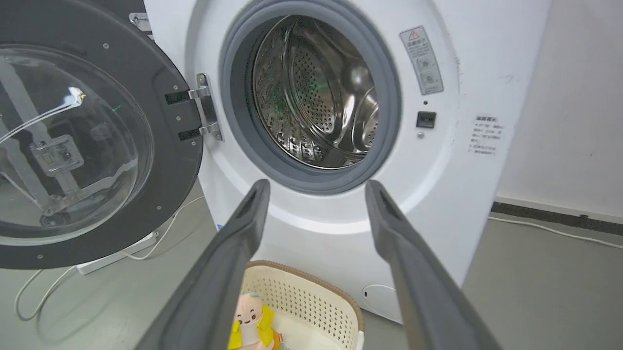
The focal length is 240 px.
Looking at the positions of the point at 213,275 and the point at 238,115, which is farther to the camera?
the point at 238,115

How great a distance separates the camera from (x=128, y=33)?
1.188 feet

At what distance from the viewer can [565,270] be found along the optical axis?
602mm

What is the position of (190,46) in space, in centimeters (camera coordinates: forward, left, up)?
(43.3, 21.9, 23.3)

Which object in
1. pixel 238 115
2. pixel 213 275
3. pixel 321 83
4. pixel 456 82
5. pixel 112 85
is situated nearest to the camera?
pixel 213 275

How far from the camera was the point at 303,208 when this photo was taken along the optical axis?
0.503 metres

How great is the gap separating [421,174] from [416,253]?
1.008 feet

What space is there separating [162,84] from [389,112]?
384mm

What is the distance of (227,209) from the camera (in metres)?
0.613

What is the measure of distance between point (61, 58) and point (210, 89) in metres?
0.216

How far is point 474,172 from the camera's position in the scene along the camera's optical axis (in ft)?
0.974

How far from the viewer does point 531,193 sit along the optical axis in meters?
0.737

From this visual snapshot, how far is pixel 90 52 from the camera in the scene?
34.5cm

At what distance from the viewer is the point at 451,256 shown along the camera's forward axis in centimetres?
37.0

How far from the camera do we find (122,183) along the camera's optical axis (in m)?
0.437

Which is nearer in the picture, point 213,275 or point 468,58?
point 213,275

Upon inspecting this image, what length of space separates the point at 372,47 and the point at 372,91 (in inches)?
15.44

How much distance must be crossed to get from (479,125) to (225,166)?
48.2cm

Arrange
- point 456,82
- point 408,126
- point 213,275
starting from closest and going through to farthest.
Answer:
point 213,275 → point 456,82 → point 408,126

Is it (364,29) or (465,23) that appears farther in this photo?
(364,29)

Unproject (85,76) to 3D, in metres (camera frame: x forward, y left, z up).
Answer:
(0.332, 0.324, 0.139)

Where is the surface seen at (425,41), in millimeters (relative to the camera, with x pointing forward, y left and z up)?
(274, -136, 153)

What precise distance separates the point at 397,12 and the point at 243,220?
306 mm
